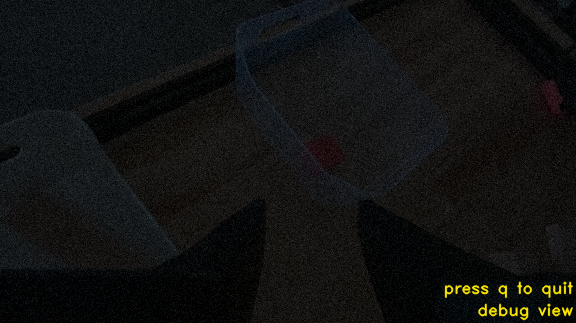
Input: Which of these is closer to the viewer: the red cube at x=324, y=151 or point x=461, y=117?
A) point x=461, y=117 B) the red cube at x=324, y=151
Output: B
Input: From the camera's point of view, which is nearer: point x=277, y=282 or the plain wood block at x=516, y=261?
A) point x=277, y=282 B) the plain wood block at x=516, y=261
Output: A
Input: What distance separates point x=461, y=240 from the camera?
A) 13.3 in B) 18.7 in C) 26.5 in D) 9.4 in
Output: A
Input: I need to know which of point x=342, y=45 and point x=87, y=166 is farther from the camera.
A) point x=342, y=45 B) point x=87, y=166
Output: A
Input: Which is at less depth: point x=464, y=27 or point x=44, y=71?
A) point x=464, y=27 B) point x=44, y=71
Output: A
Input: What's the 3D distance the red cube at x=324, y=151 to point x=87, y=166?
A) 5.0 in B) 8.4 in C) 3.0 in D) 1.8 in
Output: B
